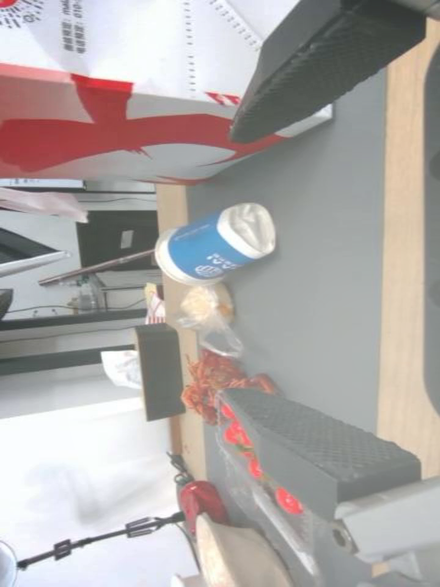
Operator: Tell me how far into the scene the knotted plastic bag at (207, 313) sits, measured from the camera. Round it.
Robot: Somewhere near 18 in.
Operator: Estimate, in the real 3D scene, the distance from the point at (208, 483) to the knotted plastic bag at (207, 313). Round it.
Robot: I'd say 17 in.
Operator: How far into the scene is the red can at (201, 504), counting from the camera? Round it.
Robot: Roughly 24 in.
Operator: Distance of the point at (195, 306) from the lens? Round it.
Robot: The point at (195, 306) sits about 18 in away.
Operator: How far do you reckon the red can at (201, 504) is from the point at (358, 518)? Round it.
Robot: Roughly 26 in in a straight line.
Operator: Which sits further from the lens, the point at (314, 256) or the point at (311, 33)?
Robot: Farther: the point at (314, 256)
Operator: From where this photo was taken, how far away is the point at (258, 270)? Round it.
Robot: I'd estimate 15 in.
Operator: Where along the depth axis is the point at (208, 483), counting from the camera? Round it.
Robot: Around 25 in.
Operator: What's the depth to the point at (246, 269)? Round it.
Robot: Looks like 17 in.
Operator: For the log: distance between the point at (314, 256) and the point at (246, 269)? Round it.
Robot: About 5 in apart.
